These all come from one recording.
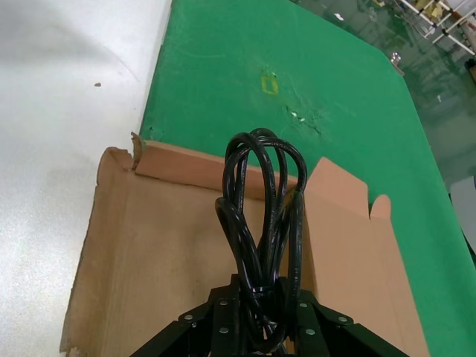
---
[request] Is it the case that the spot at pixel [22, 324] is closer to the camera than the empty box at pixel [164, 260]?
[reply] yes
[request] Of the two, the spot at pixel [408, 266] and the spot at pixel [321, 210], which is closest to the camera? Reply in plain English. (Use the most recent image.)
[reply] The spot at pixel [321, 210], by the look of it.
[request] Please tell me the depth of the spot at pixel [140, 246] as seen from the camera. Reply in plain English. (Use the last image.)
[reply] The depth is 27.0 centimetres.
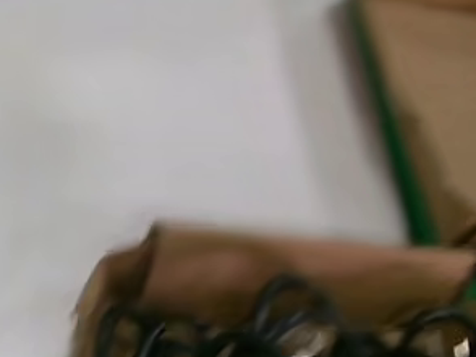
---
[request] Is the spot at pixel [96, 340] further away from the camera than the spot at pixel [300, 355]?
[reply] no
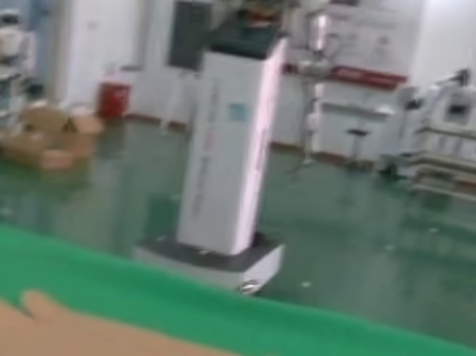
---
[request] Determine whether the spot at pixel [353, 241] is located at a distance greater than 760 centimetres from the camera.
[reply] no
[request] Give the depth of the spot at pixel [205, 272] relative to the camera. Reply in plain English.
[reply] Close to 240.3 centimetres.
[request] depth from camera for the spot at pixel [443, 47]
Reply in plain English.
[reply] Estimated at 625.8 centimetres.
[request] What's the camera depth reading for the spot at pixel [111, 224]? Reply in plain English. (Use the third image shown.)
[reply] Approximately 380.0 centimetres.
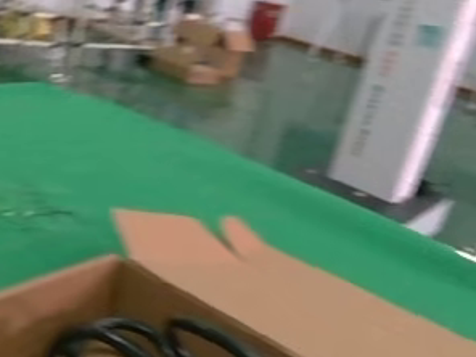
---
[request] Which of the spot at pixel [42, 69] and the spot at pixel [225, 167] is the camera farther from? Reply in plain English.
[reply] It's the spot at pixel [42, 69].
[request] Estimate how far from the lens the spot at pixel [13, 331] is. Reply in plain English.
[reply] It's 31.8 centimetres away.
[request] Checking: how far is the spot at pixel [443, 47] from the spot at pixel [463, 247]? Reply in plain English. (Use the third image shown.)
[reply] It's about 267.1 centimetres.
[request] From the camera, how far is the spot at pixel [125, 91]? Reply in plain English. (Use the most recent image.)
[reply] Roughly 429.7 centimetres.
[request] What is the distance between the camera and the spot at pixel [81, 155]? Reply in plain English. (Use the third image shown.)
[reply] That's 544.6 centimetres.
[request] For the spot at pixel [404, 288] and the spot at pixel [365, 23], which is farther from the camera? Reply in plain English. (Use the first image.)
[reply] The spot at pixel [365, 23] is further away.
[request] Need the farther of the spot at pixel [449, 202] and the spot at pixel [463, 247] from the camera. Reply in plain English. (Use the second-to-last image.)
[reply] The spot at pixel [449, 202] is further.
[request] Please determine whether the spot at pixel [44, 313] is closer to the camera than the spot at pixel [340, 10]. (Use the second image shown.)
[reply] yes
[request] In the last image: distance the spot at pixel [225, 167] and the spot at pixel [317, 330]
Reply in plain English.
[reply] 37.8 centimetres
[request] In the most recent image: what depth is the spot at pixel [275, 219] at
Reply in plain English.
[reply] 65.7 centimetres from the camera.
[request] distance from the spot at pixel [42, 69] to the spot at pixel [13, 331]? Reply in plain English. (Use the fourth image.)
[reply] Roughly 425.9 centimetres in a straight line.
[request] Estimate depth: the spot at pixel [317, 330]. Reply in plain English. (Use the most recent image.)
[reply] 42.1 centimetres or so.
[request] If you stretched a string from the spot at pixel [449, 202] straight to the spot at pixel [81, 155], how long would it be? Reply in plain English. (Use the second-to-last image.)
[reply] 345.9 centimetres or so.
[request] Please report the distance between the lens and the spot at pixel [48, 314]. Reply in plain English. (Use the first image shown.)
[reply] About 22.4 centimetres.
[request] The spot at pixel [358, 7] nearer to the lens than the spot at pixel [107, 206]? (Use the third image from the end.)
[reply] no
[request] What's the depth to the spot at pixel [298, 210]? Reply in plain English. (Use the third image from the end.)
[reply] 38.6 centimetres, roughly.
